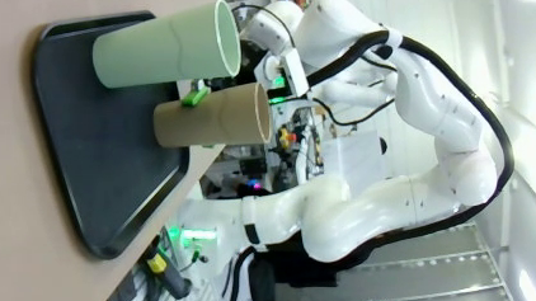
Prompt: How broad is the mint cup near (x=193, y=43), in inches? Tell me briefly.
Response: For the mint cup near (x=193, y=43), the width is 2.9in.

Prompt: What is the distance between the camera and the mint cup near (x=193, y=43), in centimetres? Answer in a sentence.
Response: Seen from the camera, the mint cup near (x=193, y=43) lies at a depth of 47.5cm.

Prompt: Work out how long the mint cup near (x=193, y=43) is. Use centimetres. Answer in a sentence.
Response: From one end to the other, the mint cup near (x=193, y=43) is roughly 17.4cm.

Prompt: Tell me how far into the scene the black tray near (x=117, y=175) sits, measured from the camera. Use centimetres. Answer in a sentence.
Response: The estimated depth of the black tray near (x=117, y=175) from the camera is 55.4cm.

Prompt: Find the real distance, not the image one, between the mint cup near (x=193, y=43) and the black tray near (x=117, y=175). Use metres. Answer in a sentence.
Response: Measured in 3D, the distance from the mint cup near (x=193, y=43) to the black tray near (x=117, y=175) is 0.189m.

